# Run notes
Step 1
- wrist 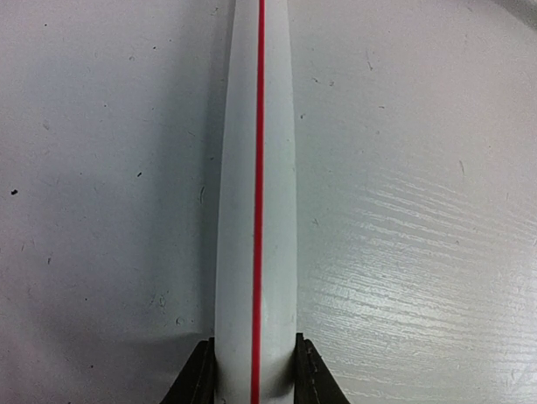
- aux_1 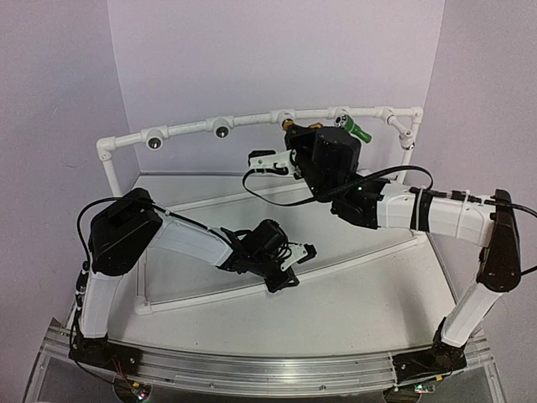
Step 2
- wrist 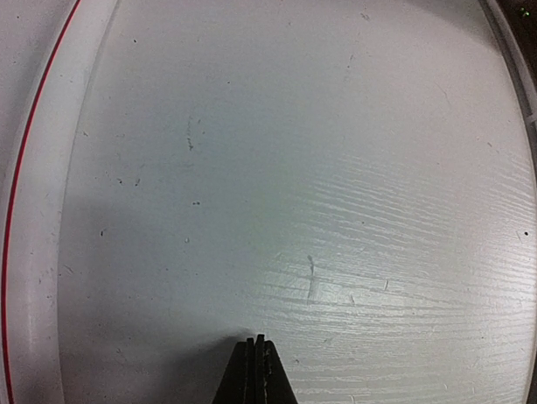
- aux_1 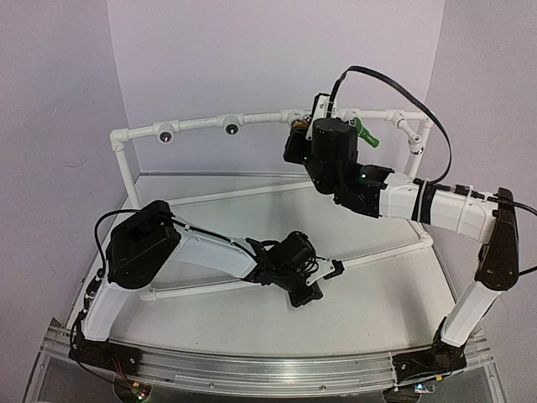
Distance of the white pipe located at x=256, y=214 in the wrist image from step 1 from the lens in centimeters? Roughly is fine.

Close to 10 centimetres.

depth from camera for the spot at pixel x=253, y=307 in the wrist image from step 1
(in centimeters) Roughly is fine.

It's roughly 9 centimetres from the lens.

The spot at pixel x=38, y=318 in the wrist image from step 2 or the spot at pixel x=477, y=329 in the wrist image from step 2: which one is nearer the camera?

Should be the spot at pixel x=38, y=318 in the wrist image from step 2.

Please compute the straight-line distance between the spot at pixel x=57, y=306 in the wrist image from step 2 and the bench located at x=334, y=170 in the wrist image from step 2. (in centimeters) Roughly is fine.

I get 12 centimetres.

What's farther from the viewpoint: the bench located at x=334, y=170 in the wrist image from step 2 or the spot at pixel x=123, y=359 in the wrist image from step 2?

It would be the bench located at x=334, y=170 in the wrist image from step 2.

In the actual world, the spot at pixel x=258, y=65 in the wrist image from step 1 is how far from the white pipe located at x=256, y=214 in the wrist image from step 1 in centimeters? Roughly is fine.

They're about 7 centimetres apart.

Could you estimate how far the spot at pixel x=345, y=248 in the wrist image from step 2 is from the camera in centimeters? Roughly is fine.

Maybe 11 centimetres.

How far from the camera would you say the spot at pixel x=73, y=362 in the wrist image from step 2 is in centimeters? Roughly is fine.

It's 8 centimetres away.

